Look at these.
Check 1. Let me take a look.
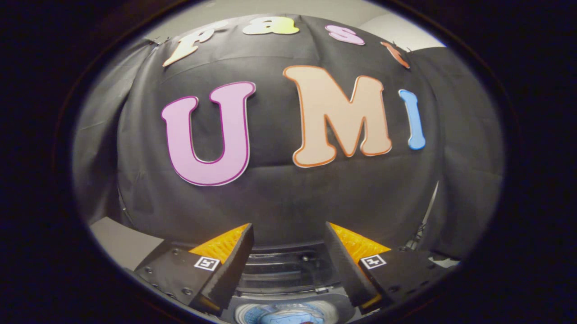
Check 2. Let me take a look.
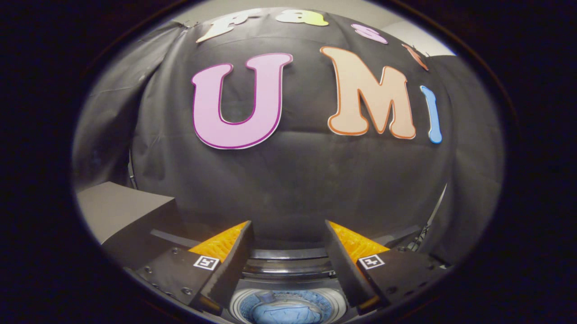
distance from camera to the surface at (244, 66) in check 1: 30 centimeters.
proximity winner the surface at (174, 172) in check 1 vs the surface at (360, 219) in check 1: The surface at (174, 172) in check 1.
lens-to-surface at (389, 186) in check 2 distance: 38 centimeters.
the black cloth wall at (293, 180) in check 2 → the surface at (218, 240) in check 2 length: 28 centimeters.
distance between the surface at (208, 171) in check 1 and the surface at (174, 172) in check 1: 13 centimeters.
